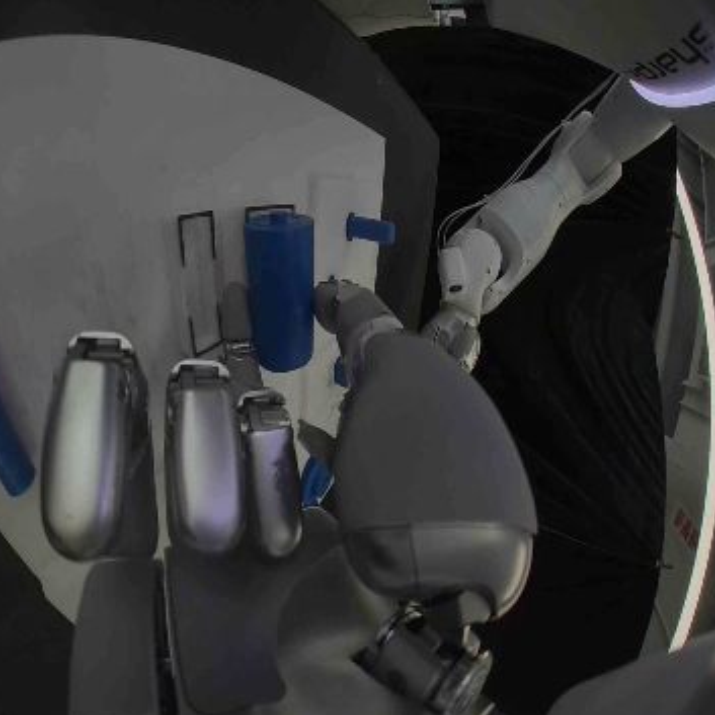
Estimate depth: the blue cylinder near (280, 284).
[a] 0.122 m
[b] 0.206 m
[a]
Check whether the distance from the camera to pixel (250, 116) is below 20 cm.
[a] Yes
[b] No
[a]
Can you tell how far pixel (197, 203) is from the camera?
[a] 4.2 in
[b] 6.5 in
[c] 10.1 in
[a]
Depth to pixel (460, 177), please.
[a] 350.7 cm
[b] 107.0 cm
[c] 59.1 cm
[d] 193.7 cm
[b]
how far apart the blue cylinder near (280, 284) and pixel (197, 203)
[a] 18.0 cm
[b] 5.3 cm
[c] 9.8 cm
[b]
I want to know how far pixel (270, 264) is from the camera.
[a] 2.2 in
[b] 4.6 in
[b]
